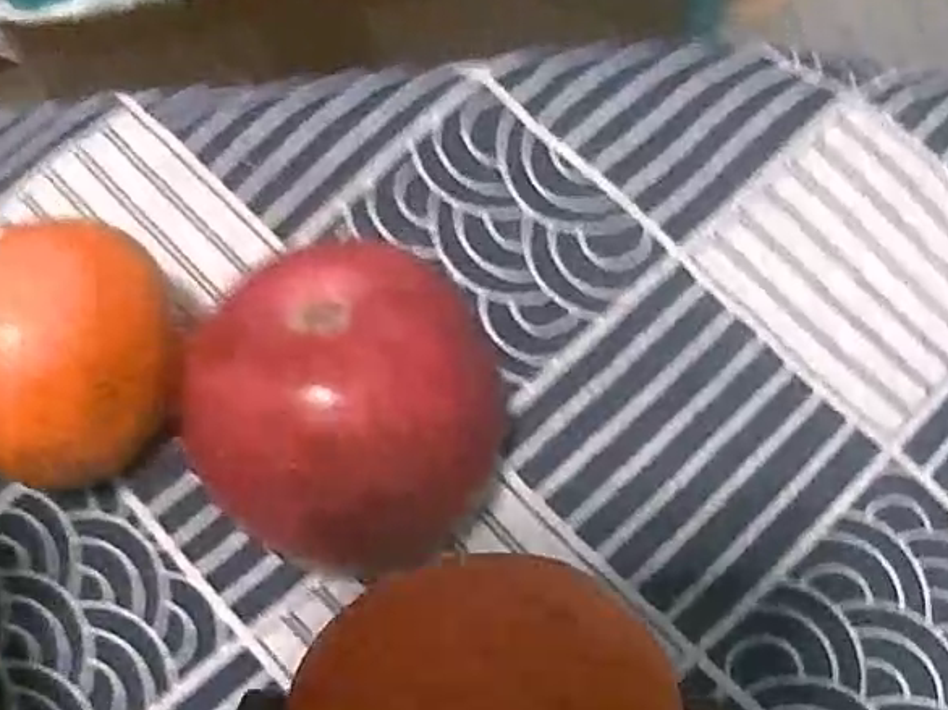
For a two-finger grasp, how wide is the red apple seen at (343, 387) (millimeters)? No need to be exact. Leave out the unit.
67
I want to know how far the small orange seen at (55, 343) is from the camera. In millimeters, please. No need to be exact. Leave out the unit.
205
What is the distance between the camera and the red apple seen at (343, 387) (millimeters)? No need to be exact. Leave out the unit.
186
